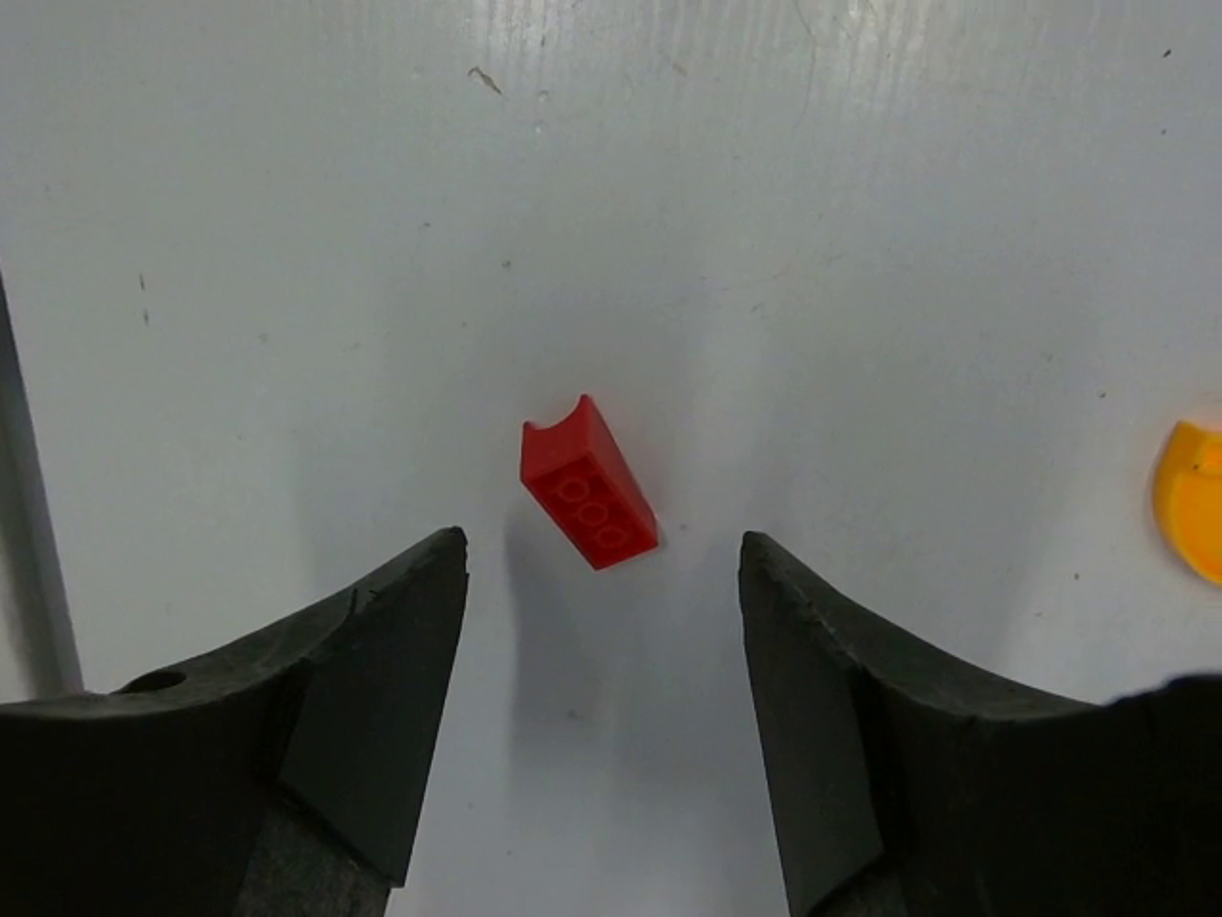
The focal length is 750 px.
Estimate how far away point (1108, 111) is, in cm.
13.2
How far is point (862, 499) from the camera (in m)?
0.162
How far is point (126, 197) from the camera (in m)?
0.156
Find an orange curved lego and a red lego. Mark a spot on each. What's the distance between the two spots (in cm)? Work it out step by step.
Orange curved lego: pixel (1190, 469), depth ≈ 14.8 cm
Red lego: pixel (575, 469), depth ≈ 14.9 cm
Difference in the image plane ≈ 12.2 cm
Depth difference = 14.9 − 14.8 = 0.1 cm
Distance = √(difference in the image plane² + depth difference²) = √(12.2² + 0.1²) = 12.2 cm
